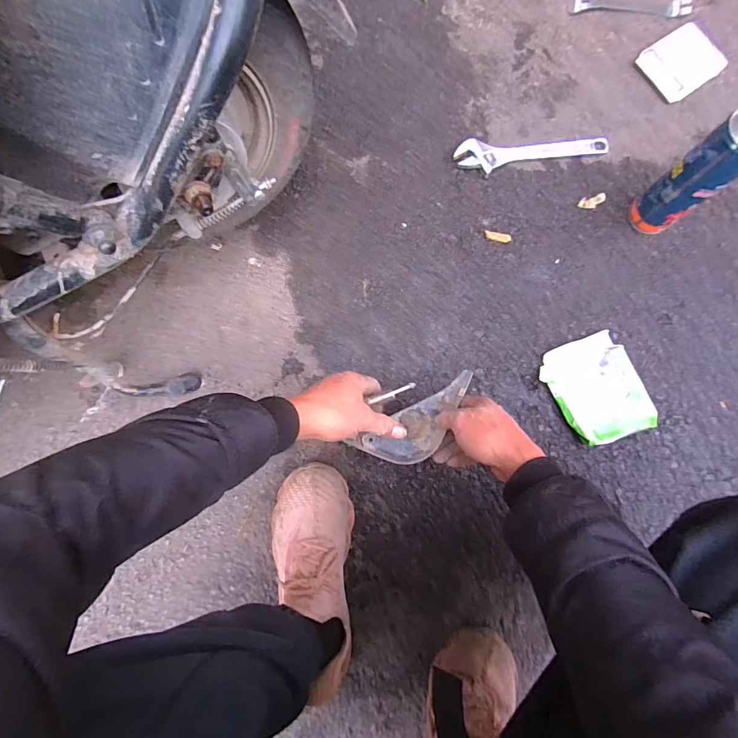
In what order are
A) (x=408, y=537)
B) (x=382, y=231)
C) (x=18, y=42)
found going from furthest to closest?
(x=382, y=231) → (x=408, y=537) → (x=18, y=42)

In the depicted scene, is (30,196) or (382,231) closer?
(30,196)

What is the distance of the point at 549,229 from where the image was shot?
646 mm

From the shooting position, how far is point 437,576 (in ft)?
1.954

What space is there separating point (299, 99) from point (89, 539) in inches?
17.68

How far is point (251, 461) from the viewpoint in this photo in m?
0.341

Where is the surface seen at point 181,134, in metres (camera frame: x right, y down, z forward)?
(-0.155, -0.194, 0.330)

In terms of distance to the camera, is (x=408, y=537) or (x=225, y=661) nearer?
(x=225, y=661)

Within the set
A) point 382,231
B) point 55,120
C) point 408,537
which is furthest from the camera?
point 382,231

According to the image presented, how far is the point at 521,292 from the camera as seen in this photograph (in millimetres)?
636

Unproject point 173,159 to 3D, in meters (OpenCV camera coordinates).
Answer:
(-0.169, -0.181, 0.345)

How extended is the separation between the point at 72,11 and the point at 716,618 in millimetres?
607

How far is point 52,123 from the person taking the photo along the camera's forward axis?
0.296m

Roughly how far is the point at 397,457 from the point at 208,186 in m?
0.371

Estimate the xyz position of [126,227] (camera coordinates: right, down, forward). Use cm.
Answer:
(-23.7, -13.8, 39.1)

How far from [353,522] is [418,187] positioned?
0.542m

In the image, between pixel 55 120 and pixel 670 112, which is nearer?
pixel 55 120

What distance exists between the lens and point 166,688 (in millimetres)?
242

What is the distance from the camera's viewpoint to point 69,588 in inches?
8.18

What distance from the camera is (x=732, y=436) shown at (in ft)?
1.961

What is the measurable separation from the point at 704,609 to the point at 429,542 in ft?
1.133

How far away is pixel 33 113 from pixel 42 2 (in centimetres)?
7.2

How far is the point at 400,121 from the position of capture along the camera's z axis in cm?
68.2
